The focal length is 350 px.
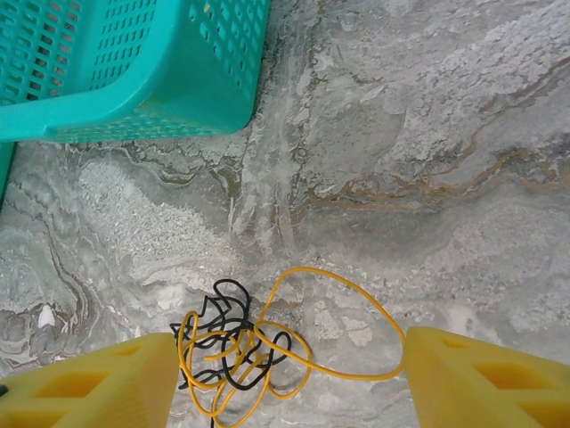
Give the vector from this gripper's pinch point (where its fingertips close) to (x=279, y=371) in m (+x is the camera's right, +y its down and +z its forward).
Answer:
(-0.005, 0.049, 0.093)

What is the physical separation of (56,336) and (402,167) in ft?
0.93

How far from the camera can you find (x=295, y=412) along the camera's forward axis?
0.18 metres

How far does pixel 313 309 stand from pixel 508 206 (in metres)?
0.10

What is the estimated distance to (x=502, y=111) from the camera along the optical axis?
0.531ft

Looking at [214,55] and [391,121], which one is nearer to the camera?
[214,55]

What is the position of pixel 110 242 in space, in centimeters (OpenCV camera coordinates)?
(-13.3, 2.2, 26.2)

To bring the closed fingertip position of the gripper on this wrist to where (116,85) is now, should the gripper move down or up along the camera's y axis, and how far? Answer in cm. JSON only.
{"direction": "up", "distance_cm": 8.1}

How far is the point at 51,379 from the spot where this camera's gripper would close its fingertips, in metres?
0.05

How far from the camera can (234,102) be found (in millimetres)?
195

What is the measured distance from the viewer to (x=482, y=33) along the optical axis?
0.565 feet

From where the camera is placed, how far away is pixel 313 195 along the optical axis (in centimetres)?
19.7

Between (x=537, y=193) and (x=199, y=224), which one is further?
(x=199, y=224)

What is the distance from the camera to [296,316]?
0.19m

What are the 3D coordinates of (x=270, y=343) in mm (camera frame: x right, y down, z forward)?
(-8, 66, 178)

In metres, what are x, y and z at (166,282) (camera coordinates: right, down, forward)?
(-0.079, 0.045, 0.231)

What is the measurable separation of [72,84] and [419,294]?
0.33 metres

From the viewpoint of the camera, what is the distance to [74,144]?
1.007ft

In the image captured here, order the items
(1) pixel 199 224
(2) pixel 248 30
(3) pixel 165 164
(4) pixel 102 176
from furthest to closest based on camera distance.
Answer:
(4) pixel 102 176
(3) pixel 165 164
(1) pixel 199 224
(2) pixel 248 30

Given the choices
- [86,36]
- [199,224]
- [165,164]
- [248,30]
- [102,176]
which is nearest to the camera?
[248,30]

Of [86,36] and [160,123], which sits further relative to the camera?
[86,36]

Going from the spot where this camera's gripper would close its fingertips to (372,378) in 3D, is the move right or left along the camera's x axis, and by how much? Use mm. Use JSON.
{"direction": "right", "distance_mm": 40}

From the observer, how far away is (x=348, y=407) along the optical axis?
0.17 m

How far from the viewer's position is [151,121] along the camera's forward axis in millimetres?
182

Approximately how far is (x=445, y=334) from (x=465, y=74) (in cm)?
14.2

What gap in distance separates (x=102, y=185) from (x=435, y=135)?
24.7cm

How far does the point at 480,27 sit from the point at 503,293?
0.429ft
